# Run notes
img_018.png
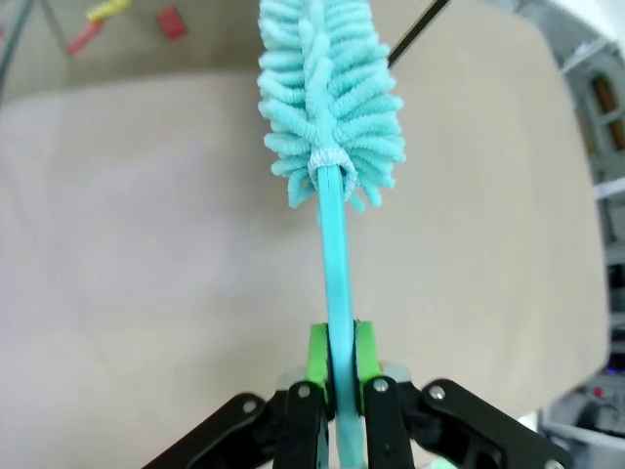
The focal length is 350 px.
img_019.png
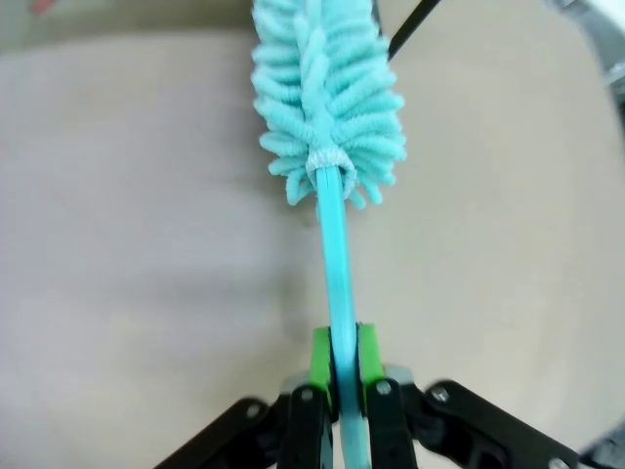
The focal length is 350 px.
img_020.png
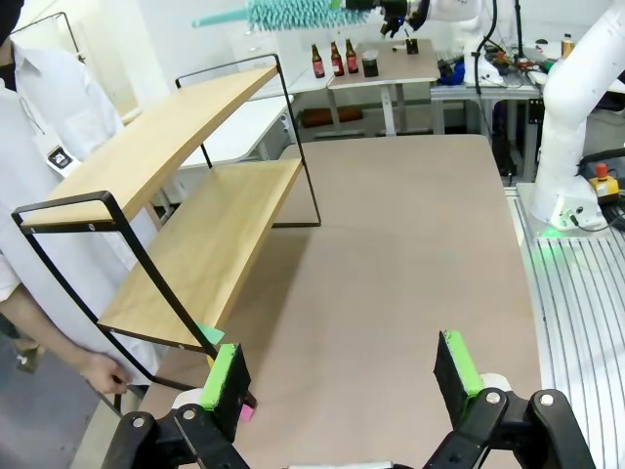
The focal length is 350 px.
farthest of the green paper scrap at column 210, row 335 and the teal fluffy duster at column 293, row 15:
the teal fluffy duster
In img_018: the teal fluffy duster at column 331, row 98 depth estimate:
14.0cm
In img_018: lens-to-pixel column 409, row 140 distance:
34.7cm
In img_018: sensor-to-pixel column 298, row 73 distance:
14.3cm
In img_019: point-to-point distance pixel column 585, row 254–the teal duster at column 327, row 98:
33.7cm
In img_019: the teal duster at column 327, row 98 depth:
14.0cm
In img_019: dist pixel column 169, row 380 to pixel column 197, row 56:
21.7cm
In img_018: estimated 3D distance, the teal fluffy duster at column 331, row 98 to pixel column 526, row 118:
41.2cm
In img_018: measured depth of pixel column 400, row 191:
33.6cm
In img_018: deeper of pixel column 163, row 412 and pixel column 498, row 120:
pixel column 498, row 120
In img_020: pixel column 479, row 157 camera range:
81.4cm
